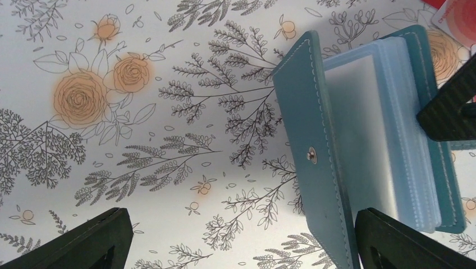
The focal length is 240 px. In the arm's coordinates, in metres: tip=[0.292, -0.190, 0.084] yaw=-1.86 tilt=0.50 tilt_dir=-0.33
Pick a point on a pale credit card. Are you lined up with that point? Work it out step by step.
Pale credit card: pixel (453, 19)
Where the gripper would land: (241, 189)
Offset right in the image ≈ 0.157 m
Offset up in the image ≈ 0.122 m
Image right, in the arm's axes = (cos(yaw), sin(yaw)) = (cos(-1.86), sin(-1.86)) = (-0.285, -0.958)
Image up, in the arm's axes = (-sin(yaw), cos(yaw)) = (0.958, -0.285)
Move = offset right × image right + offset up × image up = 0.157 × (-0.285, -0.958) + 0.122 × (0.958, -0.285) = (0.072, -0.185) m
Goal = tip + move = (0.292, -0.190) + (0.072, -0.185) = (0.364, -0.375) m
Length of the move = √(0.072² + (-0.185)²) = 0.199 m
Lined up (within 0.02 m)? 0.199 ≥ 0.02, so no
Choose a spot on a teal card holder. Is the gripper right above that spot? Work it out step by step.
Teal card holder: pixel (312, 110)
Where the gripper would land: (241, 189)
Offset right in the image ≈ 0.031 m
Offset up in the image ≈ 0.045 m
Image right, in the arm's axes = (cos(yaw), sin(yaw)) = (cos(-1.86), sin(-1.86)) = (-0.285, -0.958)
Image up, in the arm's axes = (-sin(yaw), cos(yaw)) = (0.958, -0.285)
Move = offset right × image right + offset up × image up = 0.031 × (-0.285, -0.958) + 0.045 × (0.958, -0.285) = (0.034, -0.043) m
Goal = tip + move = (0.292, -0.190) + (0.034, -0.043) = (0.326, -0.233) m
Length of the move = √(0.034² + (-0.043)²) = 0.055 m
Lined up (within 0.02 m)? 0.055 ≥ 0.02, so no
